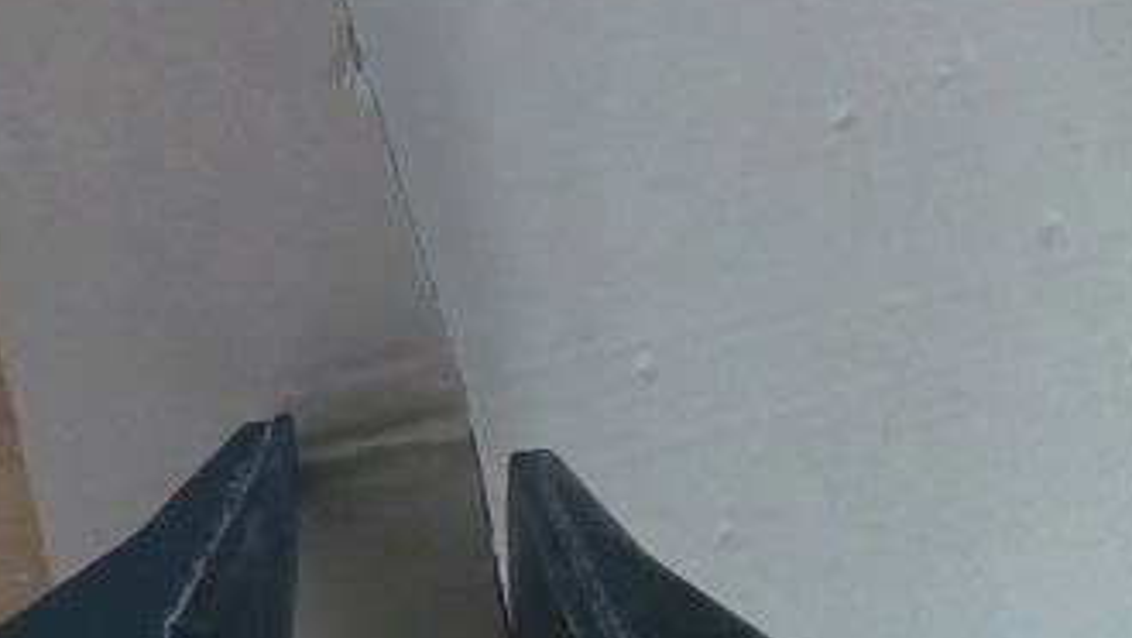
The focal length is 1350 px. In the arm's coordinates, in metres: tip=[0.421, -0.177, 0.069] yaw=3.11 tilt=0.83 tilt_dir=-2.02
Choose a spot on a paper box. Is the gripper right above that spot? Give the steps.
Paper box: at (921, 73)
Where the gripper would land: (398, 459)
Gap right in the picture ≈ 0.116 m
Gap up in the picture ≈ 0.048 m
Picture right, in the arm's axes = (cos(yaw), sin(yaw)) = (cos(3.11), sin(3.11)) = (-1.000, 0.032)
Picture up, in the arm's axes = (-sin(yaw), cos(yaw)) = (-0.032, -1.000)
Move = gap right × picture right + gap up × picture up = 0.116 × (-1.000, 0.032) + 0.048 × (-0.032, -1.000) = (-0.118, -0.044) m
Target = tip + move = (0.421, -0.177) + (-0.118, -0.044) = (0.303, -0.221) m
Distance to move = √((-0.118)² + (-0.044)²) = 0.126 m
Lined up (within 0.02 m)? 0.126 ≥ 0.02, so no
